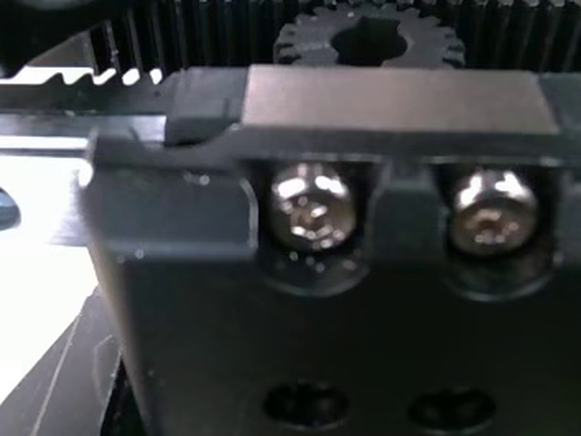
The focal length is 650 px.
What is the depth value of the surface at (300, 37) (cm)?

6.4 cm

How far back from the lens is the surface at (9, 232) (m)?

0.060 m

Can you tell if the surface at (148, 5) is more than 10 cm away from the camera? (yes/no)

No

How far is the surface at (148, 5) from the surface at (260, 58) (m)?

0.014 m

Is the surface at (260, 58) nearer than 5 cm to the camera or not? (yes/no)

No

